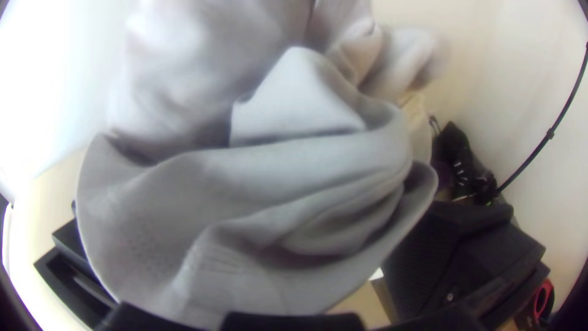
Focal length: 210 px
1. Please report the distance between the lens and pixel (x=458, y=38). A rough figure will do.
65 cm
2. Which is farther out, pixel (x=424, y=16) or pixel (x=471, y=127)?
pixel (x=471, y=127)
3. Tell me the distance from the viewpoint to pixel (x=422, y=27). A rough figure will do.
57 cm
